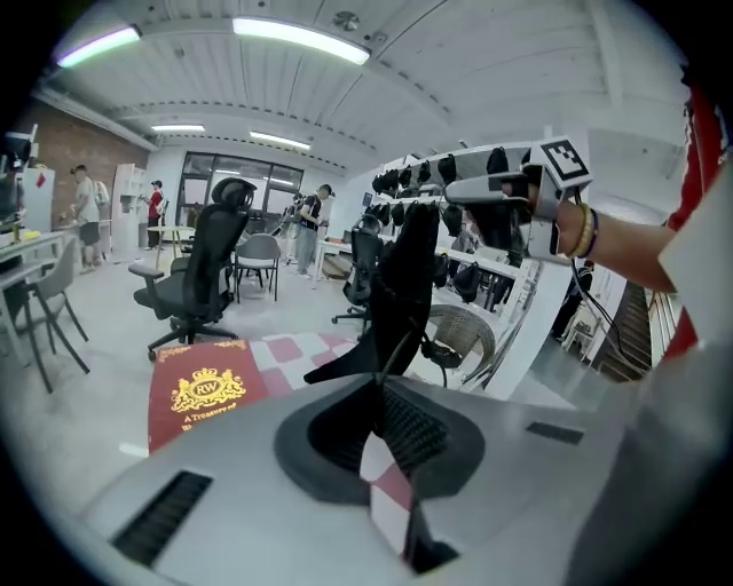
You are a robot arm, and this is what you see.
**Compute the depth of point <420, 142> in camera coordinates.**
approx. 2.419 m

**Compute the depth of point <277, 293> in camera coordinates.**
approx. 2.172 m

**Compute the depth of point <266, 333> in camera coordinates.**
approx. 1.363 m

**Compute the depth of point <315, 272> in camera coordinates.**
approx. 2.579 m

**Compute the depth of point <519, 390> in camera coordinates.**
approx. 1.085 m

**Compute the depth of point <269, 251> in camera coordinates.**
approx. 1.674 m

